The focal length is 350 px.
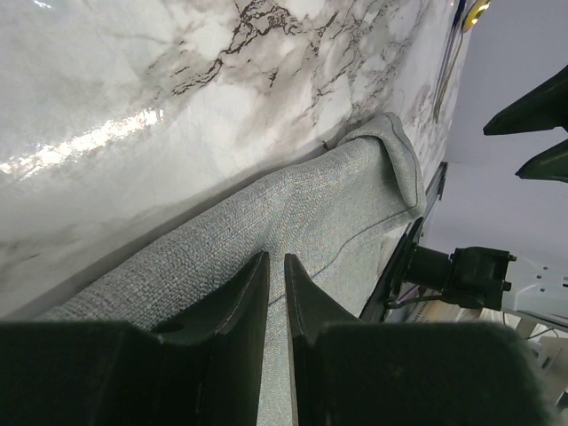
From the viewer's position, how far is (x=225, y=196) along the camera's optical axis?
0.12 meters

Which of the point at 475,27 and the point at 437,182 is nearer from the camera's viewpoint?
the point at 475,27

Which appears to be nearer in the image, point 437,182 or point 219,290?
point 219,290

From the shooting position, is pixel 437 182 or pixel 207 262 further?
pixel 437 182

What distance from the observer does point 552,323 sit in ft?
1.45

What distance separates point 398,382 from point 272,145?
0.392 feet

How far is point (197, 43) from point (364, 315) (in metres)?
0.37

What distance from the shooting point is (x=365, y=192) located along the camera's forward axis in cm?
22.3

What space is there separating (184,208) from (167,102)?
0.103 feet

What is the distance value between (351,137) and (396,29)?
0.10 metres

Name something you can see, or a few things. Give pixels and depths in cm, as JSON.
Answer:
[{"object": "napkin", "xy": [311, 214], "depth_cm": 17.1}]

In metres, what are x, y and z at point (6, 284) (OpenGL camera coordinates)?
(-0.056, -0.013, -0.069)

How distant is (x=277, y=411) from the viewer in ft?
0.66

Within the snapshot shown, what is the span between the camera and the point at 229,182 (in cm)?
12.2

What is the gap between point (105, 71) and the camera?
0.07 meters

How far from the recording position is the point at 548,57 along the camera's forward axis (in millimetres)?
574

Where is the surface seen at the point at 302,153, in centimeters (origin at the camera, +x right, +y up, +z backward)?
(0.7, 3.0, -16.5)

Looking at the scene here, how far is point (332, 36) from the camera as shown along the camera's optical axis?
16.0cm
